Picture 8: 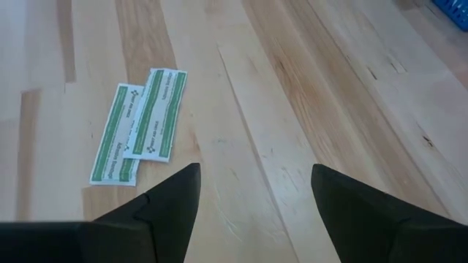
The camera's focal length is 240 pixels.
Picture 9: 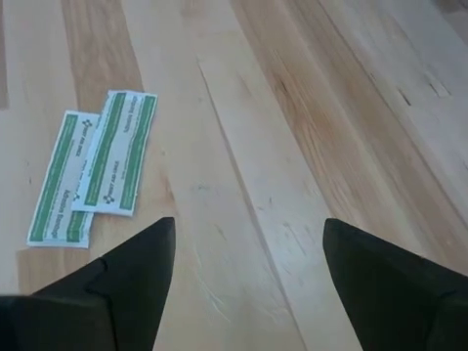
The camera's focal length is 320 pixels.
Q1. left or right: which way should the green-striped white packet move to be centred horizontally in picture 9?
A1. right

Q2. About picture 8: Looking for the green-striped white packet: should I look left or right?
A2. left

